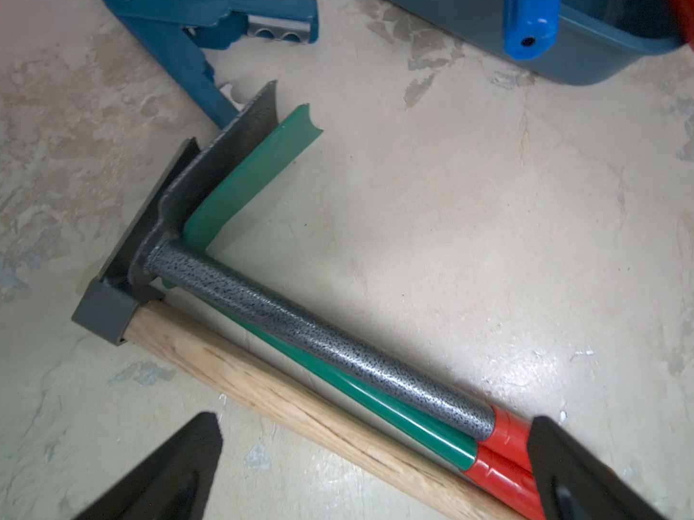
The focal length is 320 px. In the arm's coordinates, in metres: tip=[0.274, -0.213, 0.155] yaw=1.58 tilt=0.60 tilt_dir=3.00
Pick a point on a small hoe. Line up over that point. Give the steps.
Small hoe: at (320, 338)
Going straight down, the gripper lands at: (363, 361)
Error right in the picture ≈ -0.026 m
Error up in the picture ≈ 0.013 m
Picture right, in the arm's axes = (cos(yaw), sin(yaw)) = (cos(1.58), sin(1.58)) = (-0.009, 1.000)
Picture up, in the arm's axes = (-sin(yaw), cos(yaw)) = (-1.000, -0.009)
Move = error right × picture right + error up × picture up = -0.026 × (-0.009, 1.000) + 0.013 × (-1.000, -0.009) = (-0.013, -0.026) m
Goal = tip + move = (0.274, -0.213) + (-0.013, -0.026) = (0.261, -0.239) m
Length of the move = √((-0.013)² + (-0.026)²) = 0.029 m
Lined up before moving (within 0.02 m)? 0.029 ≥ 0.02, so no
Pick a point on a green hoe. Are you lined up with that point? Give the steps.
Green hoe: at (251, 169)
Going straight down, the gripper lands at: (363, 361)
Error right in the picture ≈ -0.067 m
Error up in the picture ≈ 0.107 m
Picture right, in the arm's axes = (cos(yaw), sin(yaw)) = (cos(1.58), sin(1.58)) = (-0.009, 1.000)
Picture up, in the arm's axes = (-sin(yaw), cos(yaw)) = (-1.000, -0.009)
Move = error right × picture right + error up × picture up = -0.067 × (-0.009, 1.000) + 0.107 × (-1.000, -0.009) = (-0.106, -0.068) m
Goal = tip + move = (0.274, -0.213) + (-0.106, -0.068) = (0.168, -0.281) m
Length of the move = √((-0.106)² + (-0.068)²) = 0.126 m
Lined up (within 0.02 m)? 0.126 ≥ 0.02, so no
